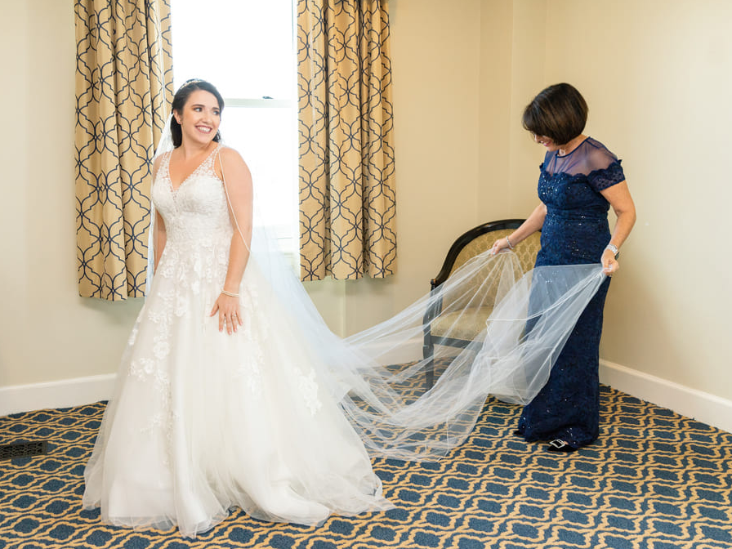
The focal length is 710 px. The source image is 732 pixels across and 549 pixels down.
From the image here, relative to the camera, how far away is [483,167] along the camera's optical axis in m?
5.05

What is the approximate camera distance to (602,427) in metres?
3.75

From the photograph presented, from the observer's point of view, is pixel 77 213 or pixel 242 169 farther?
pixel 77 213

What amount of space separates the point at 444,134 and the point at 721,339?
2250 mm

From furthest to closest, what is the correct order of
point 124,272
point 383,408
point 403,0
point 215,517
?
point 403,0 > point 124,272 > point 383,408 > point 215,517

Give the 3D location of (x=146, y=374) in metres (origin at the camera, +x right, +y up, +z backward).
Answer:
(-0.86, -0.39, -2.74)

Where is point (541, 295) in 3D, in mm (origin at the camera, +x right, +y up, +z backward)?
(826, -99, -3348)

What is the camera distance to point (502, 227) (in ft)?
15.2

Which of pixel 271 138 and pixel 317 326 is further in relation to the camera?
pixel 271 138

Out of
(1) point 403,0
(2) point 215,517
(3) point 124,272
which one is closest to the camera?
(2) point 215,517

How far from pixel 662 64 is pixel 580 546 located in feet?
8.94

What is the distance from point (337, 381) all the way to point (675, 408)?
6.64 feet

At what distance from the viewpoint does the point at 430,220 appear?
5021 millimetres

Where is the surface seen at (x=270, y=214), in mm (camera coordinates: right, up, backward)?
(-632, 394, -4654)

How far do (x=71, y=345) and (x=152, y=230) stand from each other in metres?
1.44

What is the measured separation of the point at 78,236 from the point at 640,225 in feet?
10.6

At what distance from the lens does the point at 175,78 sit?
422cm

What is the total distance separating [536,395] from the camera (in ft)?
11.1

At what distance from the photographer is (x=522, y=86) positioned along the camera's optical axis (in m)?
4.74

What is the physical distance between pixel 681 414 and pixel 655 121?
165 centimetres

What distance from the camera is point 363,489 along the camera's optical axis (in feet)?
9.54

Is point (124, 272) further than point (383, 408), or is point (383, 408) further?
point (124, 272)

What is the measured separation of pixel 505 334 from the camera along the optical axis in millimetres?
3344
